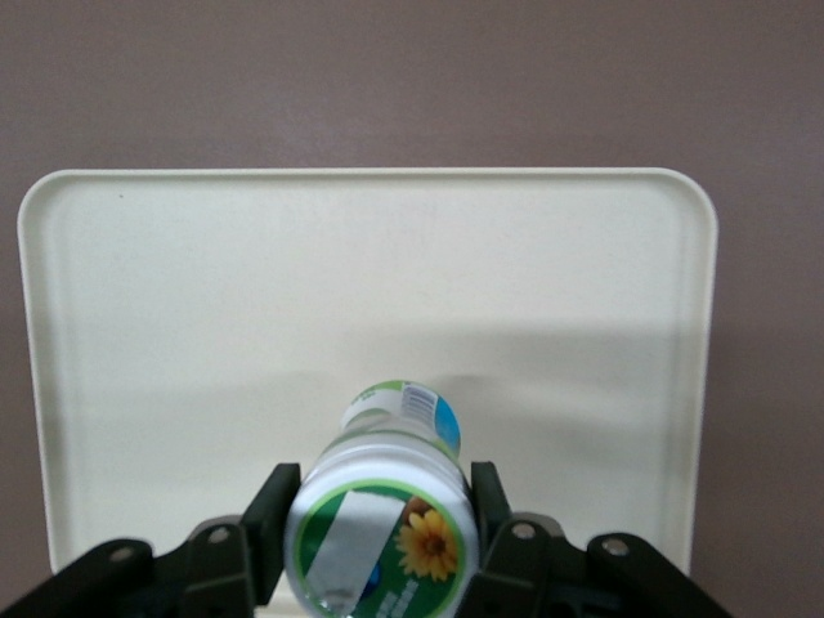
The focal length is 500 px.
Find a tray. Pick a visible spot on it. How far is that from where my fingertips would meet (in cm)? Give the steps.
Where the fingertips would meet: pixel (386, 480), depth ≈ 15.5 cm
Tray: pixel (213, 309), depth ≈ 29.0 cm
Forward = object depth − fingertip depth = 29.0 − 15.5 = 13.5 cm
Right of the fingertips ≈ -11.0 cm
Down from the fingertips ≈ -5.3 cm
Straight-line distance = √(forward² + right² + down²) = √(13.5² + (-11.0)² + (-5.3)²) = 18.2 cm
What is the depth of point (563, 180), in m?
0.271
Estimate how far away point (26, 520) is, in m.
0.315
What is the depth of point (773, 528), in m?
0.290
